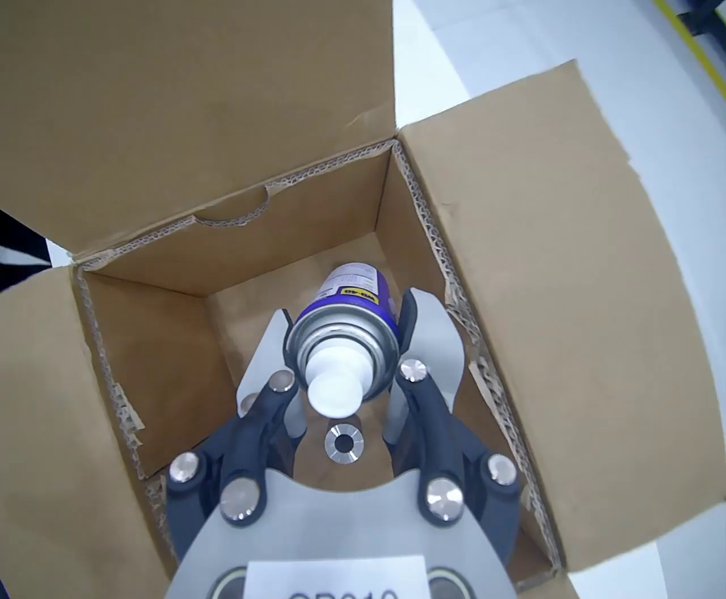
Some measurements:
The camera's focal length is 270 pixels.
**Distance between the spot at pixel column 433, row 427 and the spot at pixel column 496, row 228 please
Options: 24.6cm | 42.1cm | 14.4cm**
14.4cm

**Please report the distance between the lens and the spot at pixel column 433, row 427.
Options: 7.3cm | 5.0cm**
7.3cm

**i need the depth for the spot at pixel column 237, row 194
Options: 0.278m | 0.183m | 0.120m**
0.183m

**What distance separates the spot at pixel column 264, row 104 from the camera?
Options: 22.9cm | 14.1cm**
14.1cm

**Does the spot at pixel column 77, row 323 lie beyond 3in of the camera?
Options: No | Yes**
Yes

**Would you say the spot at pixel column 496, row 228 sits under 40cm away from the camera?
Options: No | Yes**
Yes

